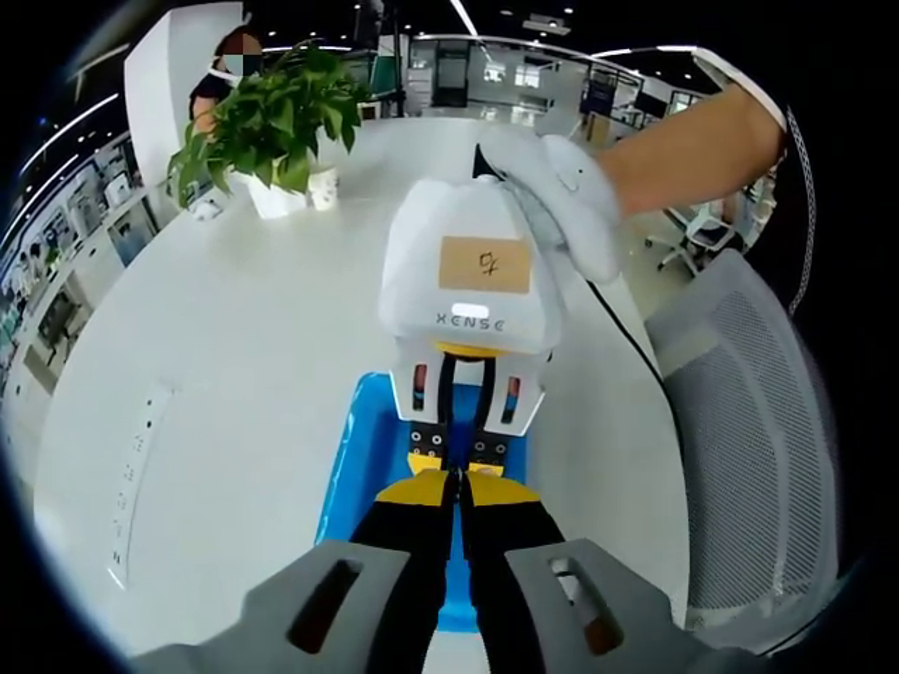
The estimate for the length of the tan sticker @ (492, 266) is 2.5 cm.
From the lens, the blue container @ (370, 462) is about 21.0 cm away.
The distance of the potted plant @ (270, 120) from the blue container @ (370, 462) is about 45.6 cm.
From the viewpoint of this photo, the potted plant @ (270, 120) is 27.1 cm away.
